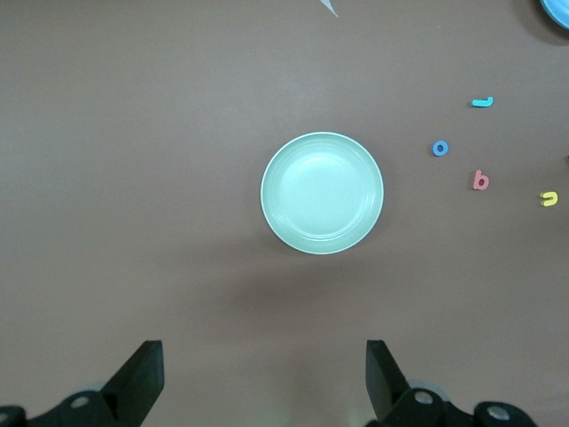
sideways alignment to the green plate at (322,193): Right: 6.8 centimeters
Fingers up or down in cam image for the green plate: Up
